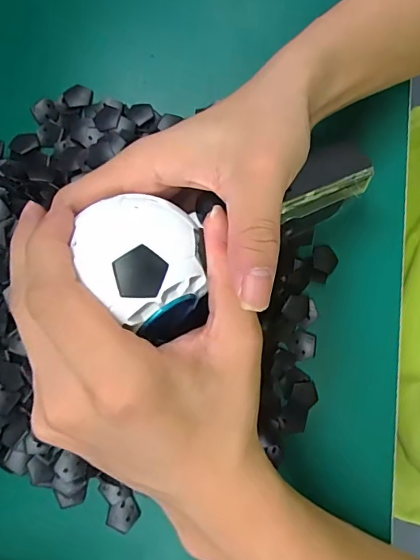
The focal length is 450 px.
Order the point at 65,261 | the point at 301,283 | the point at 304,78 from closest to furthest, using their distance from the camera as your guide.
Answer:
1. the point at 65,261
2. the point at 304,78
3. the point at 301,283

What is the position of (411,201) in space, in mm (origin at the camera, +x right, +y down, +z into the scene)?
(229, -89, 481)

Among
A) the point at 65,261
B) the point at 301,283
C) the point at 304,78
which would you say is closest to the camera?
the point at 65,261

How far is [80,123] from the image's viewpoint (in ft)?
1.01

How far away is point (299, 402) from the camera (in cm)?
30.0

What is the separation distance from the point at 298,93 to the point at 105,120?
15.6cm

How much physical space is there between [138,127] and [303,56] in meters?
0.14

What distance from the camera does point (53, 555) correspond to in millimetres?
317

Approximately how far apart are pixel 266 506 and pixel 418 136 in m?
0.43

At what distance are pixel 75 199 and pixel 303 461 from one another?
21.0 cm

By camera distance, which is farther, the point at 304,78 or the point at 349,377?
the point at 349,377

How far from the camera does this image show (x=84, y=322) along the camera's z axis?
0.542 ft

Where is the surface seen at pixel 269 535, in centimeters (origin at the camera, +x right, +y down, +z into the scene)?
(2.6, 10.3, 20.6)

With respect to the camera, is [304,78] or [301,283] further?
[301,283]

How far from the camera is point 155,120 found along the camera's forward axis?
308mm

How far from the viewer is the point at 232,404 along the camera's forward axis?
0.645ft

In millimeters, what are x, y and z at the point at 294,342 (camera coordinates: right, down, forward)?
(56, 39, 299)

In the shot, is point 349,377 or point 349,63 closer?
point 349,63

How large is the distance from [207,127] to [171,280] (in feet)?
0.23

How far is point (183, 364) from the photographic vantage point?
182 millimetres

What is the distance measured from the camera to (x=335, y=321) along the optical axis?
0.995ft

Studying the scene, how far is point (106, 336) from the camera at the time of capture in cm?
16.7

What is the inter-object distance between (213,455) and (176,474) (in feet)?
0.05
